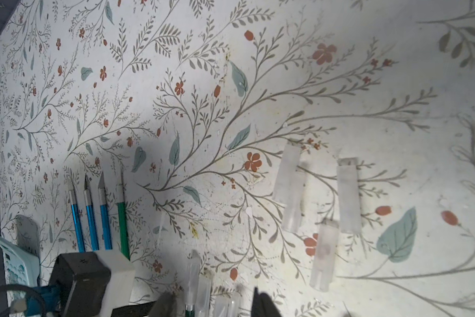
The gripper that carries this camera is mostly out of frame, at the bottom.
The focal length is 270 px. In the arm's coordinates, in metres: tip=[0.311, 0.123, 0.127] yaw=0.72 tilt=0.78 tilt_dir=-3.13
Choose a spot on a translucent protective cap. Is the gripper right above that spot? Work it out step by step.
Translucent protective cap: pixel (203, 288)
Where the gripper would land: (316, 235)
Error right in the image ≈ -0.107 m
Error up in the image ≈ -0.066 m
Image right, in the arm's axes = (cos(yaw), sin(yaw)) = (cos(0.72), sin(0.72)) = (0.752, 0.659)
Image up, in the arm's axes = (-sin(yaw), cos(yaw)) = (-0.659, 0.752)
Move = error right · image right + error up · image up = -0.107 · (0.752, 0.659) + (-0.066) · (-0.659, 0.752) = (-0.037, -0.120) m
Target = tip + move = (0.311, 0.123) + (-0.037, -0.120) = (0.274, 0.003) m
Distance to move = √((-0.037)² + (-0.120)²) = 0.126 m
Lined up (within 0.02 m)? 0.126 ≥ 0.02, so no
